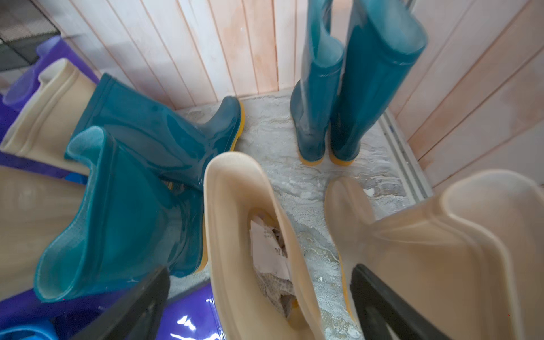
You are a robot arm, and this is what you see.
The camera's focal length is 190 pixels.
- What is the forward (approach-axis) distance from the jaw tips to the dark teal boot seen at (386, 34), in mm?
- 191 millimetres
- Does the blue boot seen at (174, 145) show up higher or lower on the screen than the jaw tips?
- higher
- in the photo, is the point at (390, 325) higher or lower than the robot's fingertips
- lower
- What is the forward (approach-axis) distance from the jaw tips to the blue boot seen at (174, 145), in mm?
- 283 millimetres
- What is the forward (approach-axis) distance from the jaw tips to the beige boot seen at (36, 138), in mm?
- 184 millimetres
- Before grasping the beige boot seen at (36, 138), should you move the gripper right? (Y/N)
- N
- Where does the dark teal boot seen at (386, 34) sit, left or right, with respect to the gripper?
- right
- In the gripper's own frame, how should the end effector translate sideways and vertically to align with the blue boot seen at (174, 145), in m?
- 0.170 metres to the left, 0.041 metres down
